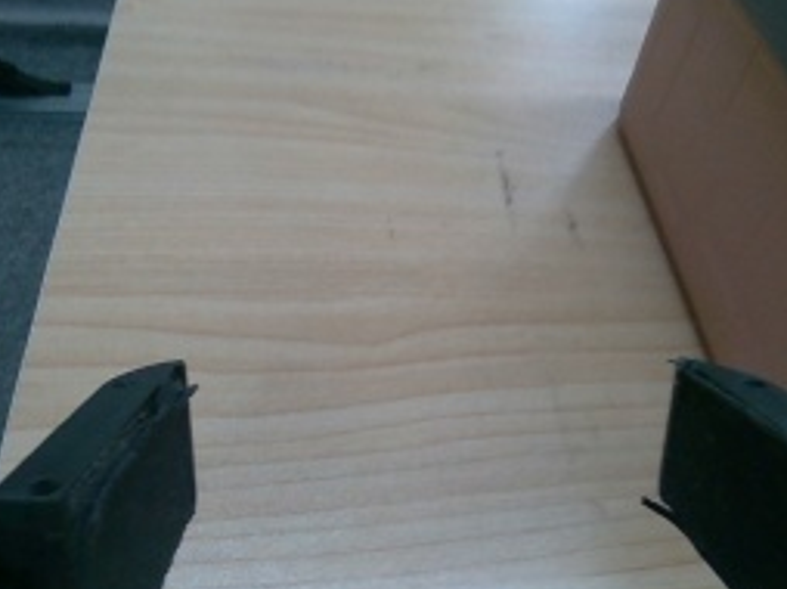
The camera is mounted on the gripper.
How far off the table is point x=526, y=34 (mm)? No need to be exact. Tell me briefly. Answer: Measured up from the table, point x=526, y=34 is at 0 mm.
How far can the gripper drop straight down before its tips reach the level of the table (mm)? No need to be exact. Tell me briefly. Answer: The fingertips are 63 mm off the table.
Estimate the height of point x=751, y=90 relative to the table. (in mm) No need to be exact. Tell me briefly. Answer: Relative to the table, the height of point x=751, y=90 is 61 mm.
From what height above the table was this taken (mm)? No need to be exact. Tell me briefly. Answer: The lens's height over the table is 160 mm.
